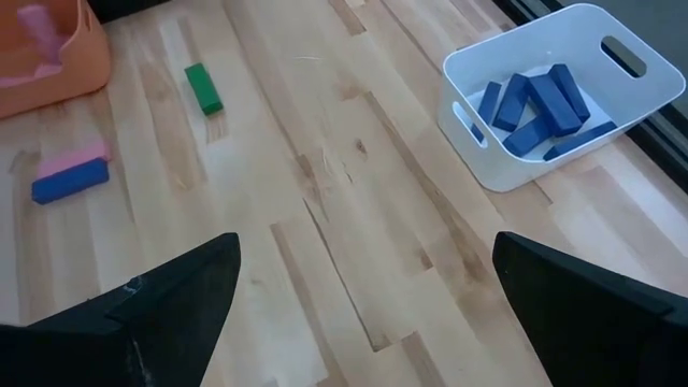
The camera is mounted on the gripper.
the dark blue block at (553, 105) lateral side relative to the gripper: right
Camera frame vertical offset sign from the gripper axis for the green block at (197, 74): up
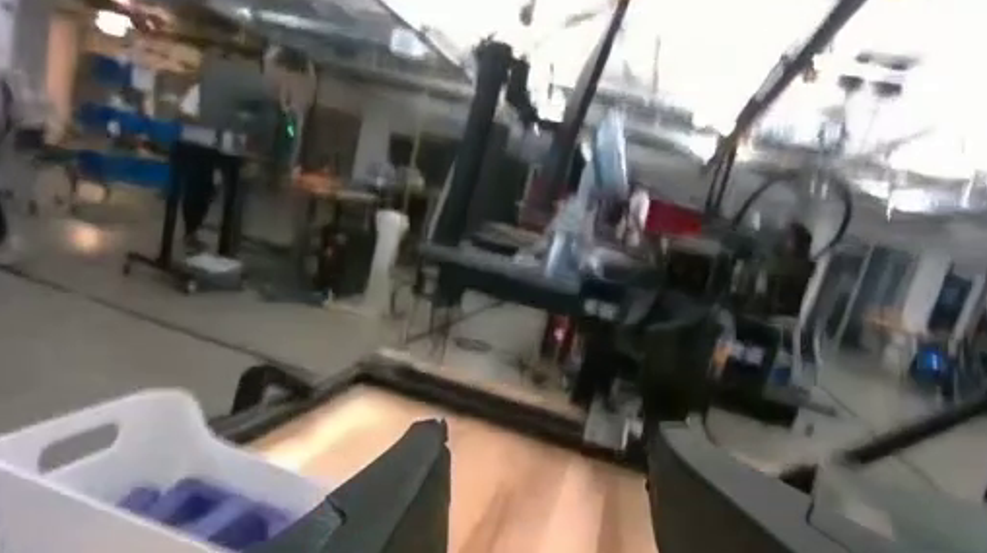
the white bin at (63, 532) lateral side relative to the gripper: left
Camera frame vertical offset sign from the gripper axis for the white bin at (63, 532): down
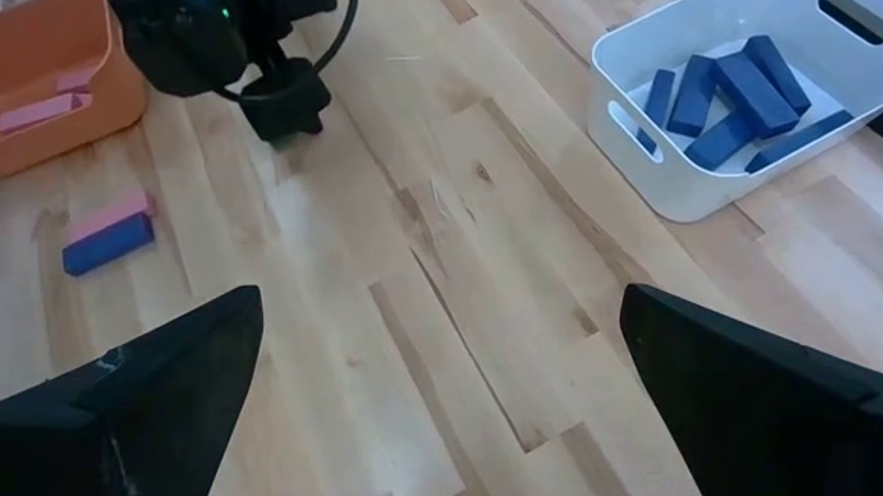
the dark blue rectangular block at (694, 95) lateral side relative to the gripper: right
Camera frame vertical offset sign from the gripper axis for the white bin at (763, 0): up
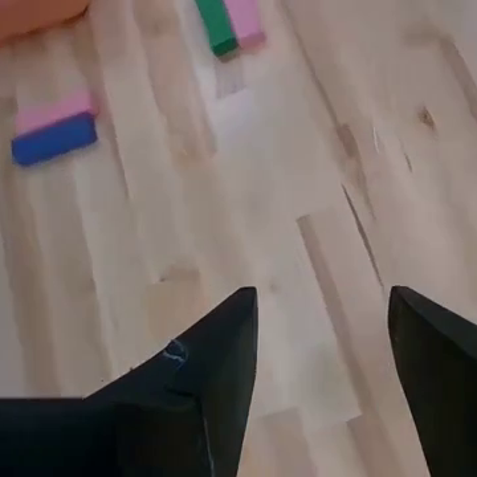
the blue block at (62, 138) lateral side relative to the gripper: left
Camera frame vertical offset sign from the gripper axis for the green block at (221, 35): up
